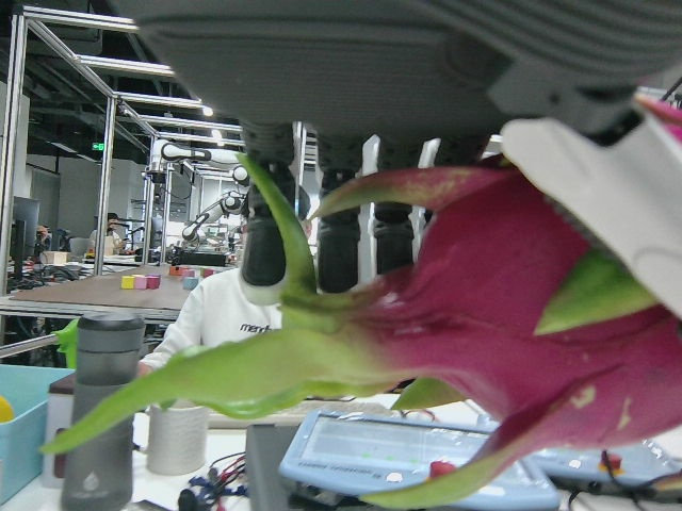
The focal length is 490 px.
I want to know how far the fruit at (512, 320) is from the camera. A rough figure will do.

About 4 inches

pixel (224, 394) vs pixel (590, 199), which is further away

Pixel (224, 394)

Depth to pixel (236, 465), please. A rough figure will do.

About 28 inches

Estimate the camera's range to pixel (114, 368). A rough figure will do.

About 23 inches

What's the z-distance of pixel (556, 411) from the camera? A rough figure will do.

About 4 inches

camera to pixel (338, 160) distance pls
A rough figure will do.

About 6 inches

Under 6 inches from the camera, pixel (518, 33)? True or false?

True

